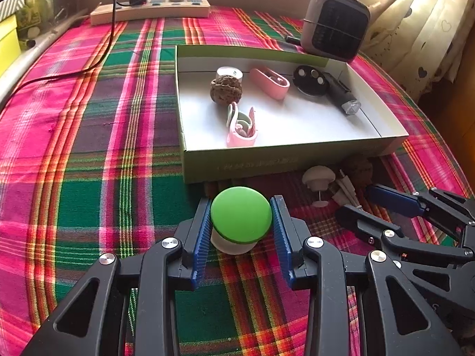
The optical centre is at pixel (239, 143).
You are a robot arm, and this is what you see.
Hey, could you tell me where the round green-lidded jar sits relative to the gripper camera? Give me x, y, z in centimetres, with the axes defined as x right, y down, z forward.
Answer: (0.0, 3.1, 10.0)
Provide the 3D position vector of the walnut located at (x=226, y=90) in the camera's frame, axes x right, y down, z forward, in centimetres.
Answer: (-1.2, -4.9, 18.0)
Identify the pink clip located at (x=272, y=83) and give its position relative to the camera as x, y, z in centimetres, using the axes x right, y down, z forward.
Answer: (3.3, -6.7, 21.6)
